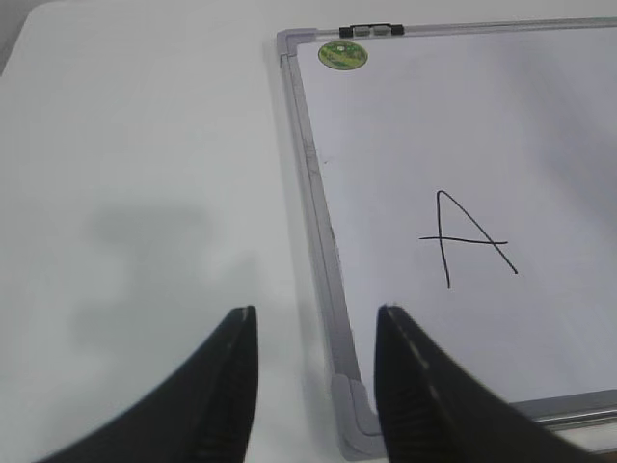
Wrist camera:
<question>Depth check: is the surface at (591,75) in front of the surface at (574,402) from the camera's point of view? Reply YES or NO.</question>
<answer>NO</answer>
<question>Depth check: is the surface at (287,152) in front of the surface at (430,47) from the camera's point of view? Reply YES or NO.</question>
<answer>YES</answer>
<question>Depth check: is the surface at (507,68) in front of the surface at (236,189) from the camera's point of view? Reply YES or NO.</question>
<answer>NO</answer>
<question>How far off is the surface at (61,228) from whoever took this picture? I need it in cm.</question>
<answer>37.5 cm</answer>
